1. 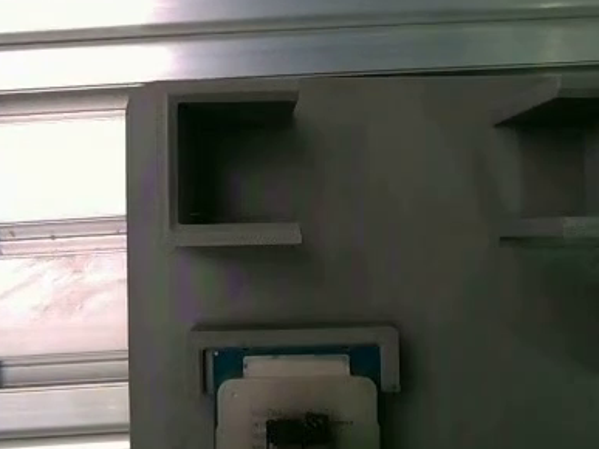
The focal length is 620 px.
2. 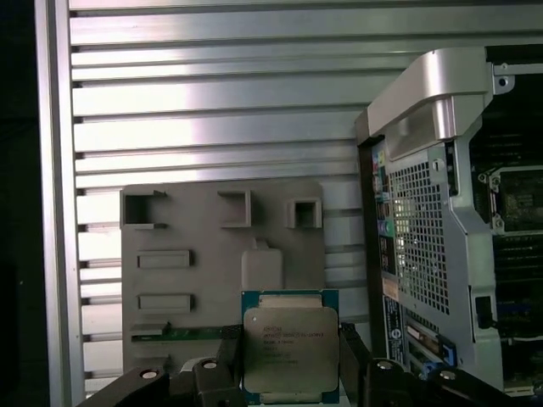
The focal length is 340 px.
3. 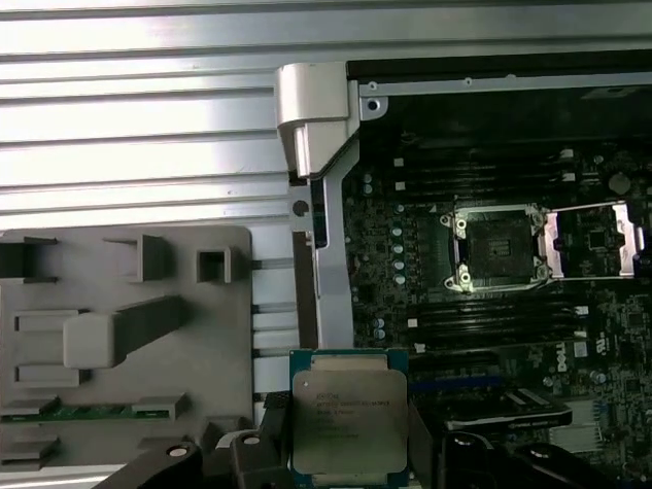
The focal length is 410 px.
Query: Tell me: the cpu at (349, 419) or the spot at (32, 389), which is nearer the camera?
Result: the cpu at (349, 419)
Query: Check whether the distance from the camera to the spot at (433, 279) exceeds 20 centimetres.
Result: yes
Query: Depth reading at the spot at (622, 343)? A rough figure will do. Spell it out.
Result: thirty-six centimetres
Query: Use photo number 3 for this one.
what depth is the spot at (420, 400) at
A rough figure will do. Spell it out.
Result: fifteen centimetres
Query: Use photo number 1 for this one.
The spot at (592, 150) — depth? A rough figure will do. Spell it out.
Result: eighteen centimetres
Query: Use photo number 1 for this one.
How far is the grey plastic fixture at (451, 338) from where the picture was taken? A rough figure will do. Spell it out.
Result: eighteen centimetres
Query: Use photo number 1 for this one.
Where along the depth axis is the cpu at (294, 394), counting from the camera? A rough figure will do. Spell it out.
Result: sixteen centimetres
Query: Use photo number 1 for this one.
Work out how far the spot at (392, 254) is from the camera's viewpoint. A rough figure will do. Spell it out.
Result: eighteen centimetres
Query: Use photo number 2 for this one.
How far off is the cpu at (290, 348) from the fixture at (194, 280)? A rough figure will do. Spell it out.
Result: twenty-three centimetres
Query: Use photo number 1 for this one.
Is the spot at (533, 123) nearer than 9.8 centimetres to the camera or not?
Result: no
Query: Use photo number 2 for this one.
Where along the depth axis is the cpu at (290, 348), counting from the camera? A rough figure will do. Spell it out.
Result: fifteen centimetres
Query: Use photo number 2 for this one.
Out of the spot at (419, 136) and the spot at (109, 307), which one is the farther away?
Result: the spot at (109, 307)
